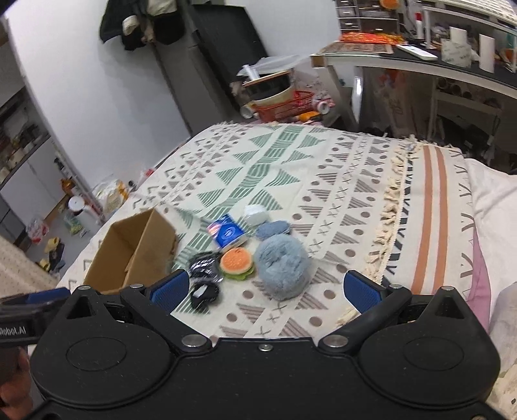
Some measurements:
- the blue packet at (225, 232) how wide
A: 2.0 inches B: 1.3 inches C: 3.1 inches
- A
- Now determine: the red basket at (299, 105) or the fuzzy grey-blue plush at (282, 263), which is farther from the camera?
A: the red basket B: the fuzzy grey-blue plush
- A
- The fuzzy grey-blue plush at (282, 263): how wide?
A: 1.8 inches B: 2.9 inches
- B
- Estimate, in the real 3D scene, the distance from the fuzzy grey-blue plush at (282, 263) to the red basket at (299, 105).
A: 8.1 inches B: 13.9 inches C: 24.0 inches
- C
